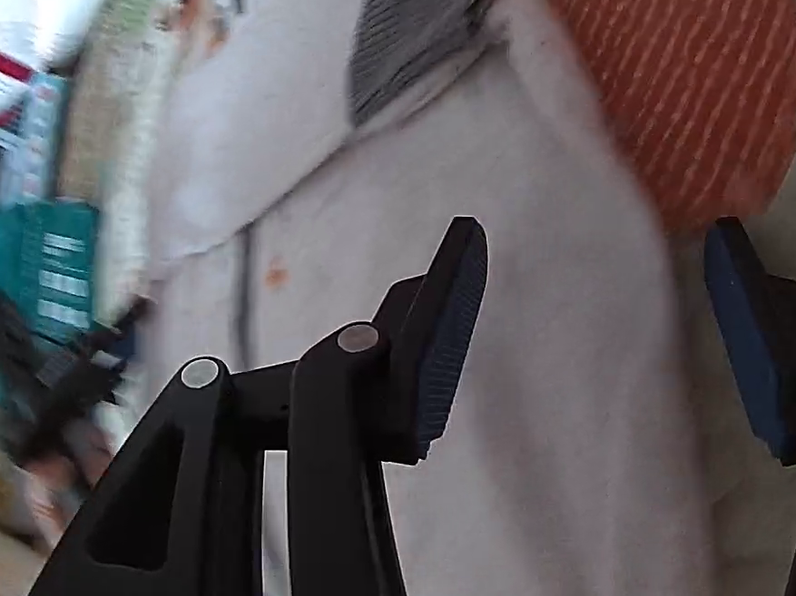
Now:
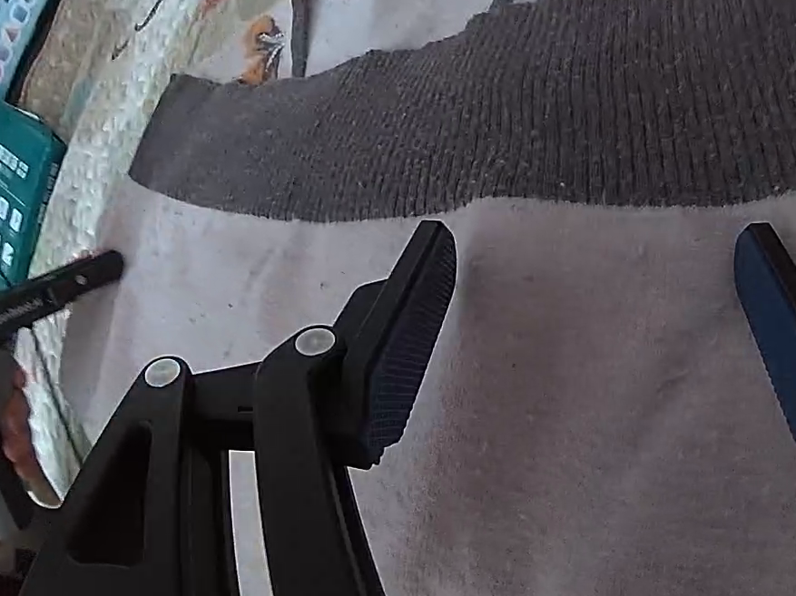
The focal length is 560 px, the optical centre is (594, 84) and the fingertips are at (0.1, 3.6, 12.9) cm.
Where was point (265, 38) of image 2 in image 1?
[217, 17]
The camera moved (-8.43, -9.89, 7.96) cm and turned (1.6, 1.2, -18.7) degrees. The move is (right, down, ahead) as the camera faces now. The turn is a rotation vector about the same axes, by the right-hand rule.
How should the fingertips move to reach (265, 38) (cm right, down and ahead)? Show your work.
In image 1: (217, 17)
Lens distortion: too large to triangulate
Depth: about 29.1 cm
Right of the camera: about -19.5 cm
Down from the camera: about -2.7 cm
From the fingertips = (right, down, depth) - fingertips = (-19.5, -2.7, 29.1) - (0.1, 3.6, 12.9) = (-19.6, -6.3, 16.2) cm
If I closed now, would that point be between the fingertips? no
